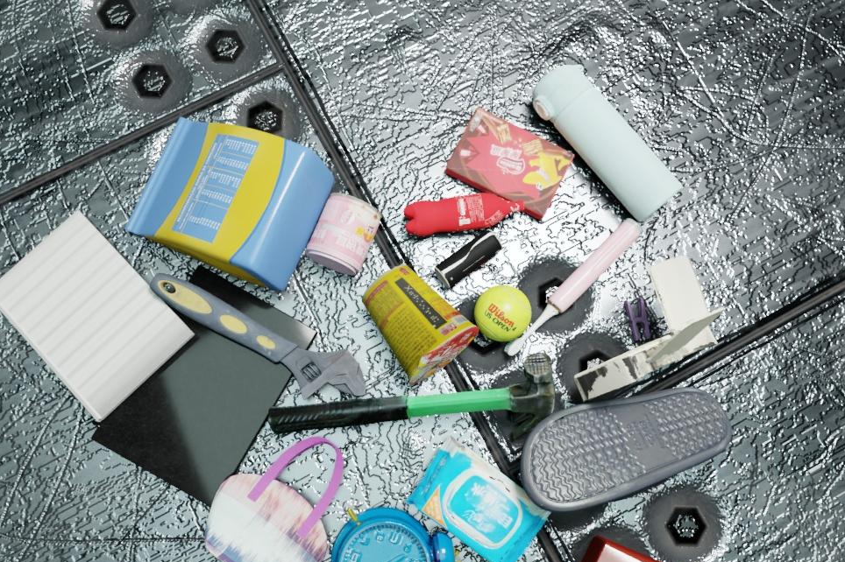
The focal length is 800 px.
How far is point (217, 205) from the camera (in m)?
0.87
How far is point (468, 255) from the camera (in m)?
0.93
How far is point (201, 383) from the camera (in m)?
0.92
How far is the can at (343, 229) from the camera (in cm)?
93.1
